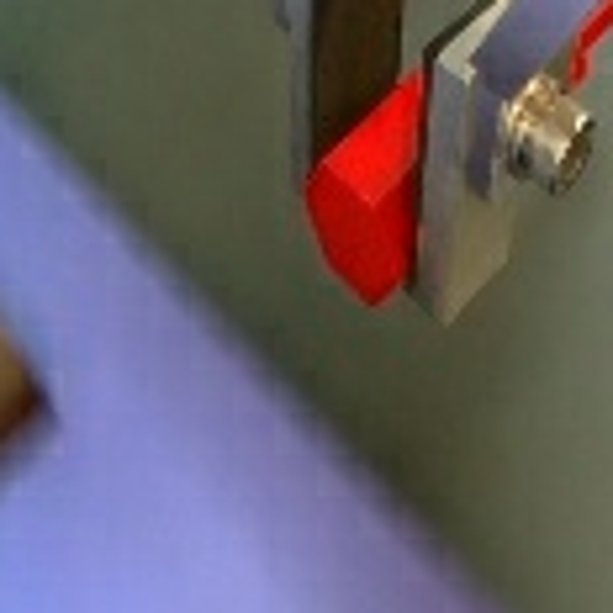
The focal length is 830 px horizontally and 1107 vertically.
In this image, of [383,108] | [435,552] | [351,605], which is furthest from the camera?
[435,552]

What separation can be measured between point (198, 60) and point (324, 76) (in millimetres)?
110

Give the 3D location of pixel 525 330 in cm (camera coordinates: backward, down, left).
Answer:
(-19.4, 0.4, -5.2)

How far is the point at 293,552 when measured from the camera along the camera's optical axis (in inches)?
4.41

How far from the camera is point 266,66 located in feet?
0.792

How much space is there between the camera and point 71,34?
25.1 cm

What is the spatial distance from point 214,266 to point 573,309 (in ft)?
0.288

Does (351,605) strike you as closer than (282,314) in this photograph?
Yes

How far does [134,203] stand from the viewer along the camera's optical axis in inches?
8.60

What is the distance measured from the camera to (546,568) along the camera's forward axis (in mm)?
166

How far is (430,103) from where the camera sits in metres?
0.118

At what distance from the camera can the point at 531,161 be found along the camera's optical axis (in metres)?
0.110

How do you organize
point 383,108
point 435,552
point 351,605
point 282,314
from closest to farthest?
point 351,605 → point 383,108 → point 435,552 → point 282,314

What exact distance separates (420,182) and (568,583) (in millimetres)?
72

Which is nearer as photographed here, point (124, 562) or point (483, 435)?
point (124, 562)

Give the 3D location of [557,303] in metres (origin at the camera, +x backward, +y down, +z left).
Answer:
(-0.198, 0.000, -0.061)

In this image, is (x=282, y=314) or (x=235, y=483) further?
(x=282, y=314)

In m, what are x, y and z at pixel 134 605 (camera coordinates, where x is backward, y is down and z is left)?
(-0.110, 0.030, 0.023)

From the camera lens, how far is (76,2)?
25.8 centimetres

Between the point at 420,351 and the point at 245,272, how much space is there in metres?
0.046

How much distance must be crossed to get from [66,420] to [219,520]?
1.05 inches

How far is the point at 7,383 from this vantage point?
116 millimetres
